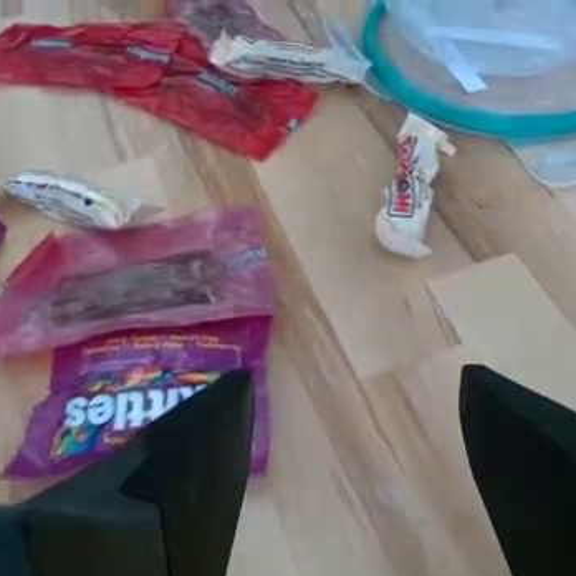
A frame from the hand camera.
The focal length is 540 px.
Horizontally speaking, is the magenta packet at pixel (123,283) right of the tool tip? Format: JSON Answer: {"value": false}
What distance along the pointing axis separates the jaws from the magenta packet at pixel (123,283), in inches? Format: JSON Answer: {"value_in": 3.9}
